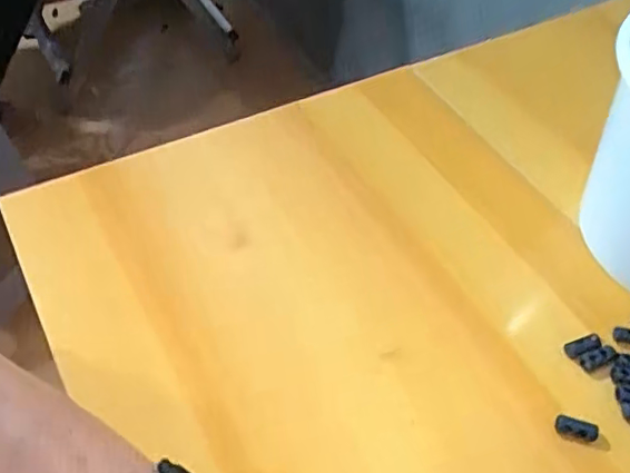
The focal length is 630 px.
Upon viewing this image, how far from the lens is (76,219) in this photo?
37.5cm

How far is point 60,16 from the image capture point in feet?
4.879

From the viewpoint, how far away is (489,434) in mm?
296

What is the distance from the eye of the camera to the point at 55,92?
122.2 cm

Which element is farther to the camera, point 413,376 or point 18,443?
point 413,376

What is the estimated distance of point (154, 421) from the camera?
0.313m

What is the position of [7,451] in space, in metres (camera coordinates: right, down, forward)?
(-0.102, 0.071, 0.211)

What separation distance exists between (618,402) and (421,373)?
94 mm

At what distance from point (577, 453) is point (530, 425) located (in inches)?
0.89

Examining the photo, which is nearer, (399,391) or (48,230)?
(399,391)

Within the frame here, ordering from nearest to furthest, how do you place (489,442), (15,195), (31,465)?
(31,465), (489,442), (15,195)

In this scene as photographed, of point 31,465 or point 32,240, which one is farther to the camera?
point 32,240

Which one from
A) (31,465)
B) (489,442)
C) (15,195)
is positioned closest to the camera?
(31,465)

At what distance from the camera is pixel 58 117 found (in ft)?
4.039

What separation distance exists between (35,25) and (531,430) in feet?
3.880

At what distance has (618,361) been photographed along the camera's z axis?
0.317m

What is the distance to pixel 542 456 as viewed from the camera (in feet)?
0.954

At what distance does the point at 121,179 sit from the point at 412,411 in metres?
0.212

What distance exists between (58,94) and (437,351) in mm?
1111

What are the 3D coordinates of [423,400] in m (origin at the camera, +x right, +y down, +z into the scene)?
(0.052, 0.078, 0.304)

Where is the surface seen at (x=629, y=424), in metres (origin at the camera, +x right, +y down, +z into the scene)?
(0.147, 0.088, 0.299)

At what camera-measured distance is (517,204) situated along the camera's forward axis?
40.3 cm
